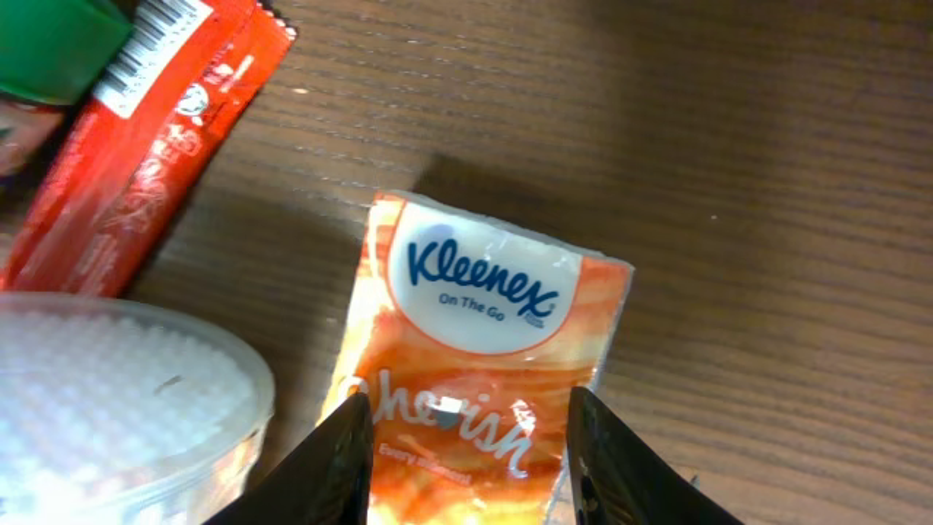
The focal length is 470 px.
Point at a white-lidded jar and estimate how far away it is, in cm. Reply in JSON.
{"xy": [137, 387], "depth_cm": 9.2}
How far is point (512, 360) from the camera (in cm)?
9.2
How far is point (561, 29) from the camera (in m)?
0.114
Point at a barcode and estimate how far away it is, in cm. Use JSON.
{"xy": [172, 21], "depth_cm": 10.8}
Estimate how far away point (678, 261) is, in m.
0.117
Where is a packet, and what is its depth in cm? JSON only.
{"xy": [487, 304], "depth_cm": 9.0}
